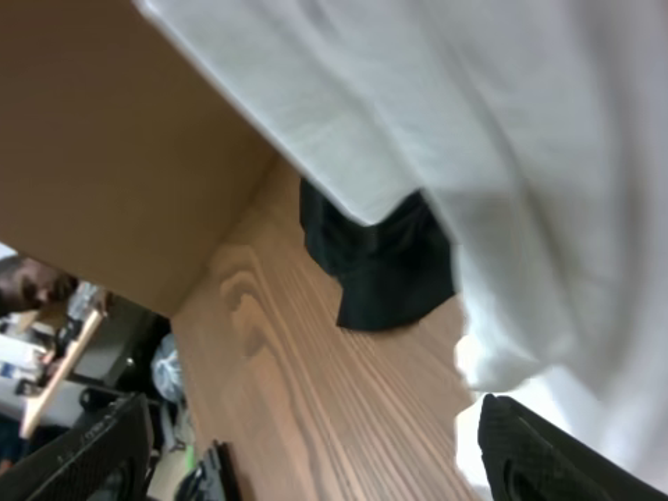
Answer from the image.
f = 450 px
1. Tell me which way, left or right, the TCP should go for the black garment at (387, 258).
right
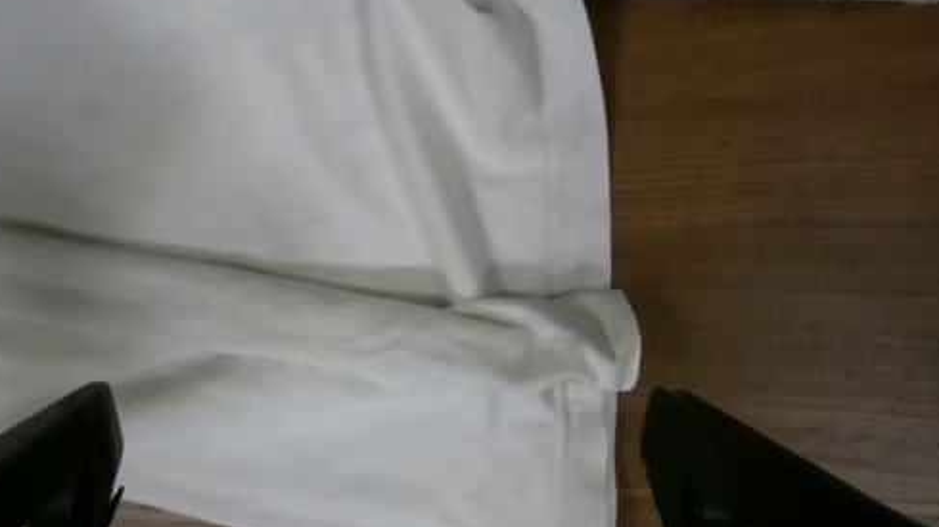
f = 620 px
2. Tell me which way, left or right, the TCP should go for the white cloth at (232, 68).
left
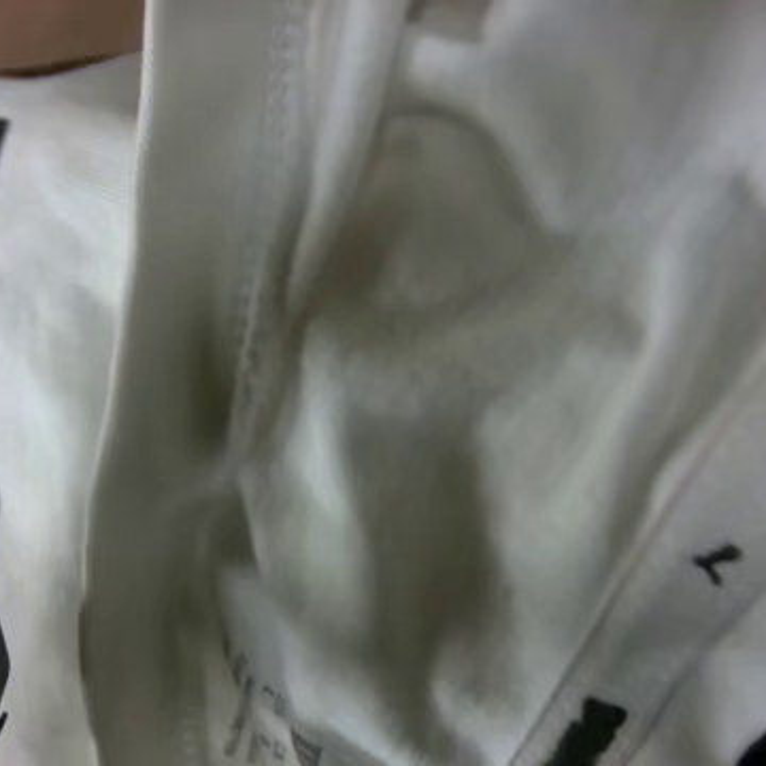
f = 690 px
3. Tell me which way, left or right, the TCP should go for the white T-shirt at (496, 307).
right
